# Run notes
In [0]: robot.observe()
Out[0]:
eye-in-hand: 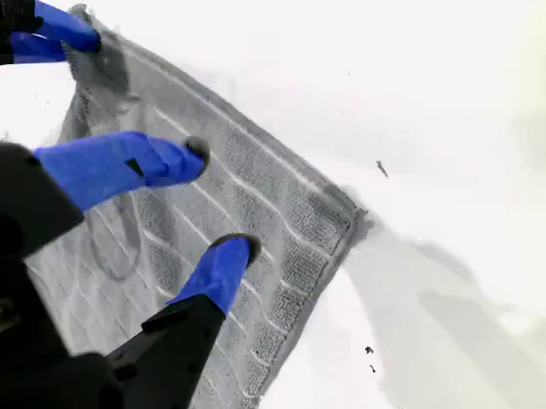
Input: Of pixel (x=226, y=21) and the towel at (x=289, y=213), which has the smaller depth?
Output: the towel at (x=289, y=213)
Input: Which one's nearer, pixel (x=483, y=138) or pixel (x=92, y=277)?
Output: pixel (x=483, y=138)
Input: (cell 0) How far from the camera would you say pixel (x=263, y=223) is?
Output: 0.224 metres
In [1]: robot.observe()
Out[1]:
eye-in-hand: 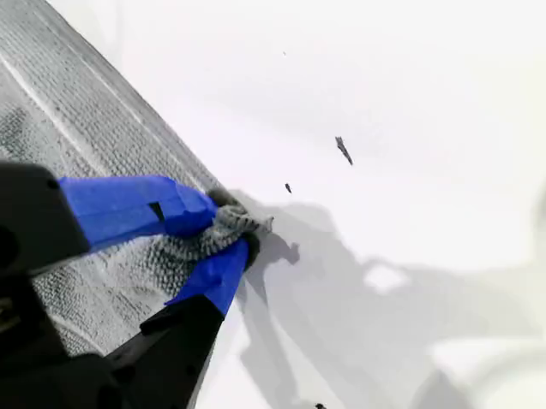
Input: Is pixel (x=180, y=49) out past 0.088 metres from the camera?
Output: yes
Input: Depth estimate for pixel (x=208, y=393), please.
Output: 0.175 metres
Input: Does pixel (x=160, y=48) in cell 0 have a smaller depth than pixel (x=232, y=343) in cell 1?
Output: no
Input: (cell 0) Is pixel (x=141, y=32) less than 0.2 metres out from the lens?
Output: no
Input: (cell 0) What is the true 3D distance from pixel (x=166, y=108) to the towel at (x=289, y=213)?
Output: 0.127 metres
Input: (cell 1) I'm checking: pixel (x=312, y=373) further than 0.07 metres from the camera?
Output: yes
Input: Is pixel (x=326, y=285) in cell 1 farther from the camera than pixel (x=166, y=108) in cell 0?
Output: no
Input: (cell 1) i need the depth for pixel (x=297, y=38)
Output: 0.124 metres
